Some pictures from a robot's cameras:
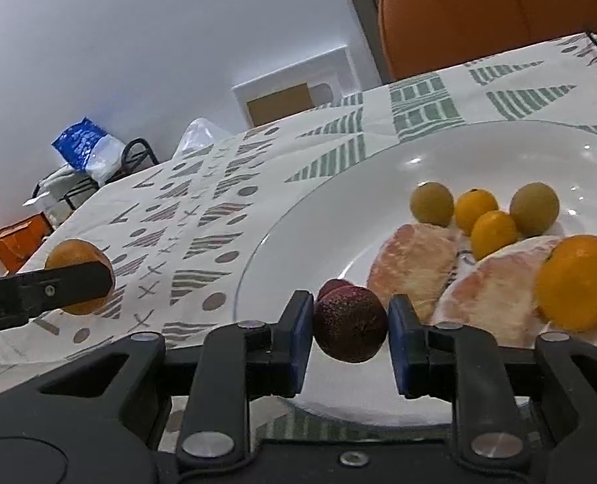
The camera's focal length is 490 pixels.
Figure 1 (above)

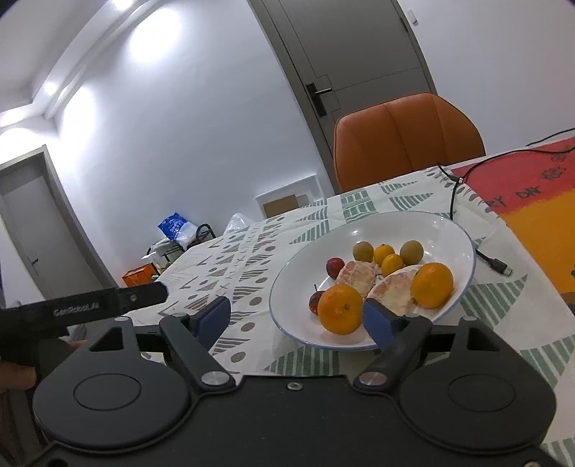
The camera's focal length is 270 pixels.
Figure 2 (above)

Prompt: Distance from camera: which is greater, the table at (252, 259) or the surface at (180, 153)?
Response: surface at (180, 153)

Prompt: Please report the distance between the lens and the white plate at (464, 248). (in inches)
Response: 8.3

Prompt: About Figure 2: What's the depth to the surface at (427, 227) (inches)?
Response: 10.7

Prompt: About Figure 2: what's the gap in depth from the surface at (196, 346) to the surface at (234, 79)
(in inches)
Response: 57.7

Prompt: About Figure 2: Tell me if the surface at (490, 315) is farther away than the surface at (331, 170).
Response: No

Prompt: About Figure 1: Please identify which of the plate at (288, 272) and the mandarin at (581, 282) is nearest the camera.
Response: mandarin

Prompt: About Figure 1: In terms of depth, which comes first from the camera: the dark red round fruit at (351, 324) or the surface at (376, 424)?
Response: dark red round fruit at (351, 324)

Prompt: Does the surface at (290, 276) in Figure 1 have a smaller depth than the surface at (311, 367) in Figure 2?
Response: No

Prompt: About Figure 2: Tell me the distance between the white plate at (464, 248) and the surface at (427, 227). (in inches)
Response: 2.6

